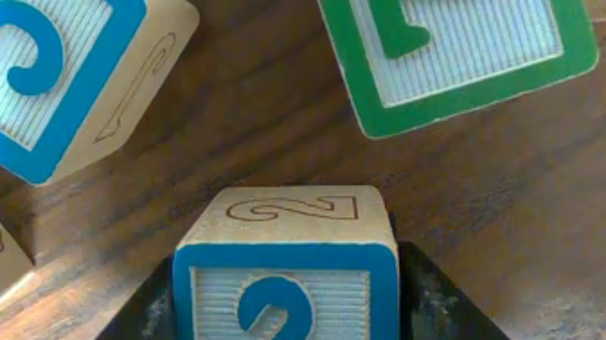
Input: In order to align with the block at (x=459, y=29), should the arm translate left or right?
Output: right
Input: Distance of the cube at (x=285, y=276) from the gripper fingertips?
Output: 21 mm
